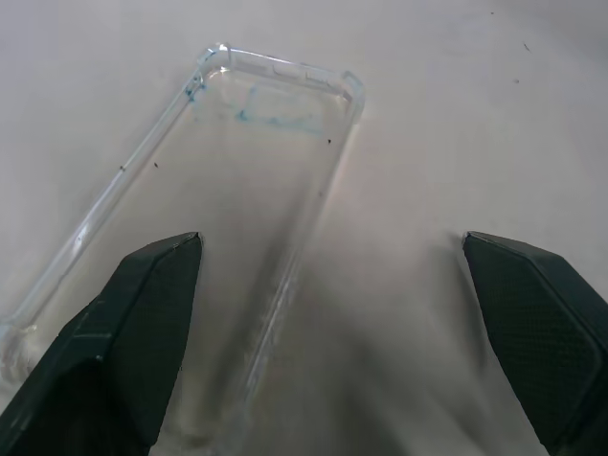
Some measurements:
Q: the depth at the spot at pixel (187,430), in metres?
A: Roughly 0.081 m.
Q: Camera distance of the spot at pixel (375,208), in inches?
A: Roughly 4.5 in.
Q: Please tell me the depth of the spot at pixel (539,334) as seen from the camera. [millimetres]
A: Roughly 67 mm.
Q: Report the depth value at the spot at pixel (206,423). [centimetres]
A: Roughly 8.2 cm.
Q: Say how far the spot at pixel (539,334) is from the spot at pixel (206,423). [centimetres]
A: Roughly 7.0 cm.
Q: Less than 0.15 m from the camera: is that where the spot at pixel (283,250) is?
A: Yes.
